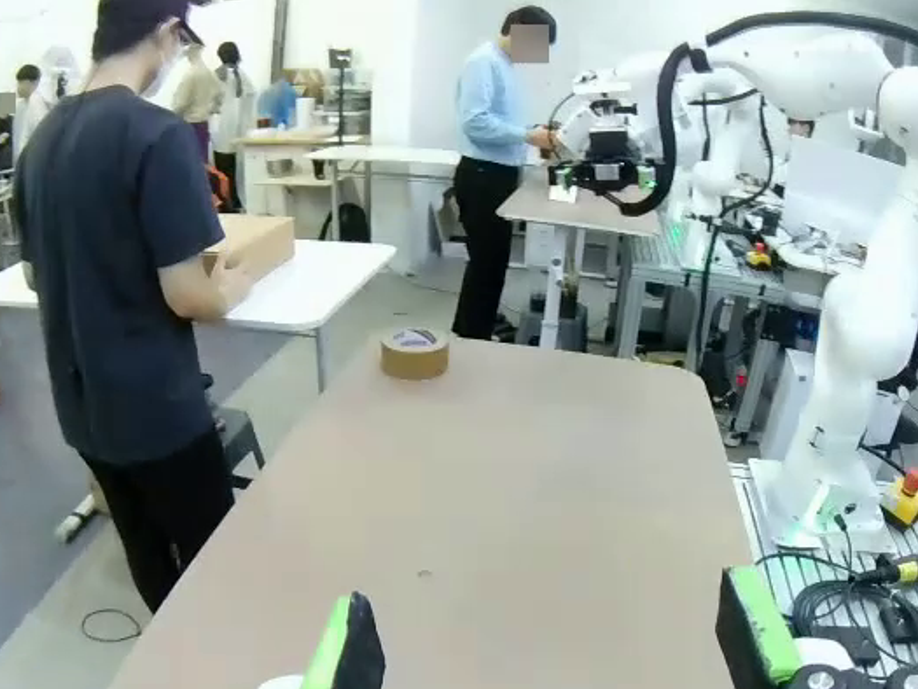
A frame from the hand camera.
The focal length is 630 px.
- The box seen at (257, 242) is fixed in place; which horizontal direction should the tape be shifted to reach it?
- Left.
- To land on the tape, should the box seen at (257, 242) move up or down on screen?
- Down.
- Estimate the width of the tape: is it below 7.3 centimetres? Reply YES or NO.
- NO.
